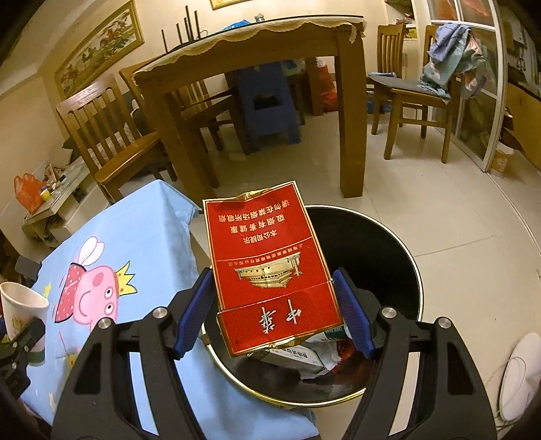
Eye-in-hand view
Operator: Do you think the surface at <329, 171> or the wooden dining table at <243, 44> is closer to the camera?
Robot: The wooden dining table at <243, 44> is closest.
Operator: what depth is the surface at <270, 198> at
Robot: The depth is 12.9 cm.
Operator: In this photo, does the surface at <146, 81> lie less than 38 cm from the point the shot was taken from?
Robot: Nope
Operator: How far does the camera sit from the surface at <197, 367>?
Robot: It's 13.4 cm away.
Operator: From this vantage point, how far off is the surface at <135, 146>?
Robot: Estimated at 84.9 cm.
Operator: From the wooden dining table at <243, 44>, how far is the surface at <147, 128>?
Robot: About 91.9 cm apart.
